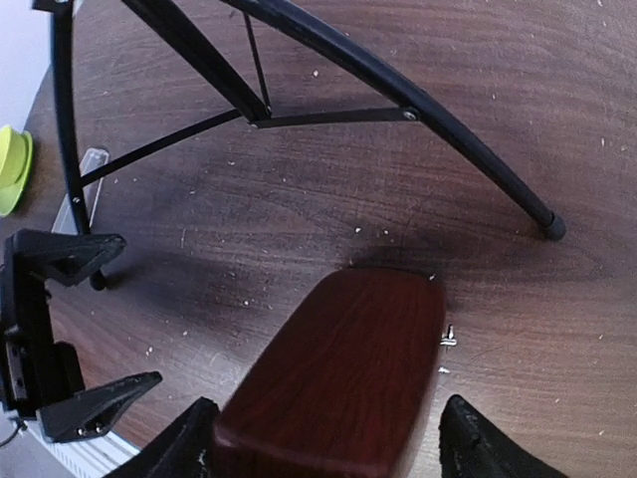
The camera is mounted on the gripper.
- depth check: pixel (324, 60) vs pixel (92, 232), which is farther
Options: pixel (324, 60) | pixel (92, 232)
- pixel (92, 232)
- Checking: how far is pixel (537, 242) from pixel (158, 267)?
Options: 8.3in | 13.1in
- 13.1in
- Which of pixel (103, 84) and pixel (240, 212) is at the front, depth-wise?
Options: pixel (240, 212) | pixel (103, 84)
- pixel (240, 212)
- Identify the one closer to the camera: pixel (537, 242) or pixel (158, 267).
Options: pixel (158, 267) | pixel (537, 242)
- pixel (537, 242)
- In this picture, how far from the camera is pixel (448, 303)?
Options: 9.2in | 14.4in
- 9.2in
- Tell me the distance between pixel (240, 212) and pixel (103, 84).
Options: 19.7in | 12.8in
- 12.8in
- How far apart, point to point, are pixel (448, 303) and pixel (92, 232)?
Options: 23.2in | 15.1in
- 15.1in
